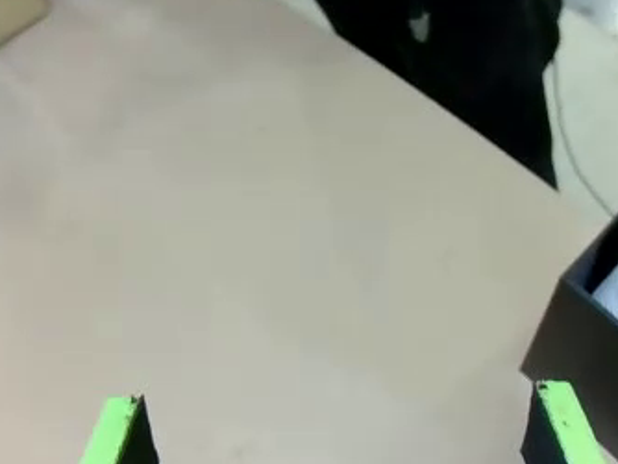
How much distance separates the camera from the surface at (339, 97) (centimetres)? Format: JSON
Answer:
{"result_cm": 57.7}
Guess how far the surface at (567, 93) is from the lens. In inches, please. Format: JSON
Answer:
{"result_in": 65.4}
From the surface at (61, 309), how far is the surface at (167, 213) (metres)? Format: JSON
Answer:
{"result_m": 0.115}
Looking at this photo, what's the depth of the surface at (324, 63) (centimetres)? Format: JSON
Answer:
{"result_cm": 59.9}
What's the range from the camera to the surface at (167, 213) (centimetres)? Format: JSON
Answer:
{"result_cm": 53.9}
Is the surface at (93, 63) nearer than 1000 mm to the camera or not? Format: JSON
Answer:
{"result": true}
